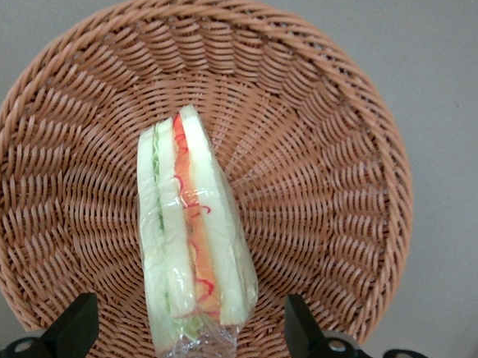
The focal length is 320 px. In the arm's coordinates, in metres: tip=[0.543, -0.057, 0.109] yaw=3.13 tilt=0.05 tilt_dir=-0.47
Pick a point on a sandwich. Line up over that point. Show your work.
Sandwich: pixel (191, 243)
Going straight down, the gripper lands at: (193, 299)
Offset right in the image ≈ -0.001 m
Offset up in the image ≈ 0.028 m
Image right, in the arm's axes = (cos(yaw), sin(yaw)) = (cos(3.13), sin(3.13)) = (-1.000, 0.012)
Image up, in the arm's axes = (-sin(yaw), cos(yaw)) = (-0.012, -1.000)
Move = offset right * image right + offset up * image up = -0.001 * (-1.000, 0.012) + 0.028 * (-0.012, -1.000) = (0.001, -0.028) m
New position = tip + move = (0.543, -0.057) + (0.001, -0.028) = (0.544, -0.085) m
Distance to move = sqrt(0.001^2 + (-0.028)^2) = 0.028 m
Lined up already (within 0.02 m)? 0.028 >= 0.02, so no
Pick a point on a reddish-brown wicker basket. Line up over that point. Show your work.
Reddish-brown wicker basket: pixel (338, 160)
Going straight down, the gripper lands at: (193, 299)
Offset right in the image ≈ 0.098 m
Offset up in the image ≈ 0.068 m
Image right, in the arm's axes = (cos(yaw), sin(yaw)) = (cos(3.13), sin(3.13)) = (-1.000, 0.012)
Image up, in the arm's axes = (-sin(yaw), cos(yaw)) = (-0.012, -1.000)
Move = offset right * image right + offset up * image up = 0.098 * (-1.000, 0.012) + 0.068 * (-0.012, -1.000) = (-0.099, -0.067) m
New position = tip + move = (0.543, -0.057) + (-0.099, -0.067) = (0.444, -0.124) m
Distance to move = sqrt((-0.099)^2 + (-0.067)^2) = 0.120 m
Lined up already (within 0.02 m)? 0.120 >= 0.02, so no
